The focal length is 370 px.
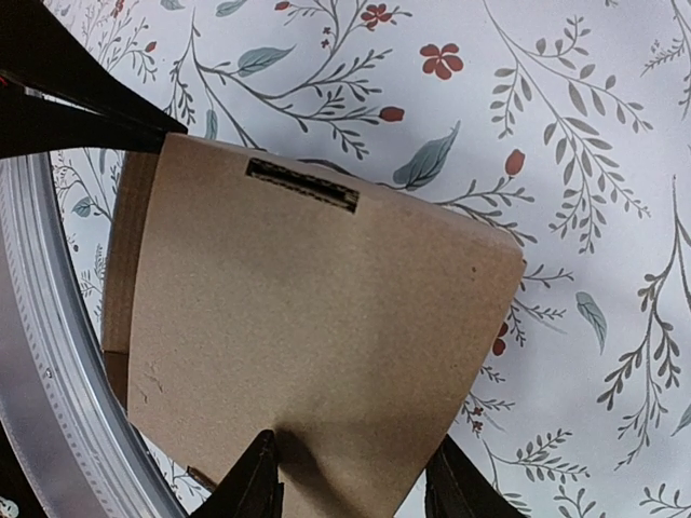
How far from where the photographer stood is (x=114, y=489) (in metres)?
0.248

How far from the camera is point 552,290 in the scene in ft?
0.380

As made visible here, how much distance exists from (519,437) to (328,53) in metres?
0.176

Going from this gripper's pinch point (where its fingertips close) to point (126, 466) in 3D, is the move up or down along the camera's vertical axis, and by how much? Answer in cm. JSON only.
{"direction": "down", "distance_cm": 12.0}

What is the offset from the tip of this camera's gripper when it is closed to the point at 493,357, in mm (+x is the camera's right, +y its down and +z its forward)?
(53, -16, 32)

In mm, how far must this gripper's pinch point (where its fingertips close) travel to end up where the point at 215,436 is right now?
43

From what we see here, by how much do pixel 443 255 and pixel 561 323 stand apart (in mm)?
77

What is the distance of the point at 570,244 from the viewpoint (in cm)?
11.2

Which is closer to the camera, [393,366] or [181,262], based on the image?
[393,366]

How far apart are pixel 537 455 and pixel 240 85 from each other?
21.0cm

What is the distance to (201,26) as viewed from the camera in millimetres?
167

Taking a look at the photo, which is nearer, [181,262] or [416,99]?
[181,262]

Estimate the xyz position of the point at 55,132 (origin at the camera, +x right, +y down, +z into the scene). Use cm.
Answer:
(-7.1, -3.0, 6.7)

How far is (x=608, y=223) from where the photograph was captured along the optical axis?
0.106 meters

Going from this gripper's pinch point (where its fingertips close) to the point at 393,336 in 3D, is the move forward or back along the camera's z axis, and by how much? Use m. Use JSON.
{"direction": "back", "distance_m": 0.017}

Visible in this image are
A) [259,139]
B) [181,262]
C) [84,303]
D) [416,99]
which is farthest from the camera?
[84,303]

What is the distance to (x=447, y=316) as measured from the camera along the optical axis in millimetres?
71

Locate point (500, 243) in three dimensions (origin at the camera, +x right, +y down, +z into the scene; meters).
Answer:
(0.030, -0.003, 0.067)

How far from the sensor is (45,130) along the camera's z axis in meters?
0.064

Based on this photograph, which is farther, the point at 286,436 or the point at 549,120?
the point at 549,120

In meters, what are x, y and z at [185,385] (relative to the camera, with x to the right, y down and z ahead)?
(-0.051, 0.040, 0.103)

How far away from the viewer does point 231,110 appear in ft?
0.529

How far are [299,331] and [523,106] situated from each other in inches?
4.22

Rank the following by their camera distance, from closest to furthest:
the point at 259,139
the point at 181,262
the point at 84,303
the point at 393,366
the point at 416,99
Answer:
the point at 393,366 → the point at 181,262 → the point at 416,99 → the point at 259,139 → the point at 84,303

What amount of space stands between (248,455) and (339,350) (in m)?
0.034

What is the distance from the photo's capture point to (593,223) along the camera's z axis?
0.108m

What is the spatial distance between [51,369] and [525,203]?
0.403 meters
